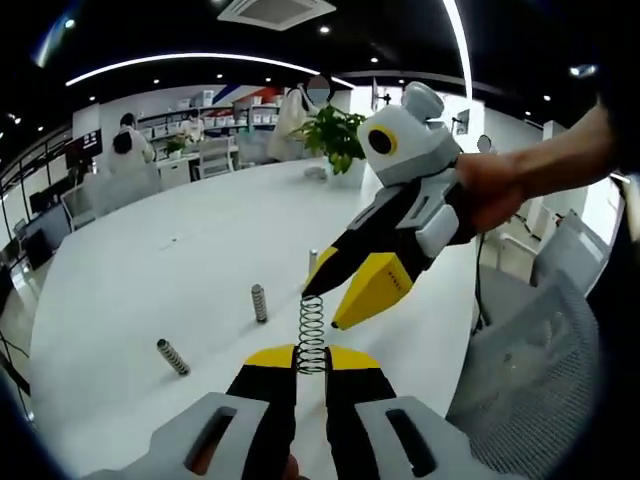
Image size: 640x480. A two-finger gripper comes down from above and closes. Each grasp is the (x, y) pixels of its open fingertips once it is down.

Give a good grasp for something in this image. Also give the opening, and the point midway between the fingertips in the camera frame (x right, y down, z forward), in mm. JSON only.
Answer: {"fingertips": [[156, 365], [193, 354]], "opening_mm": 49, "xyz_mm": [-148, 117, 164]}

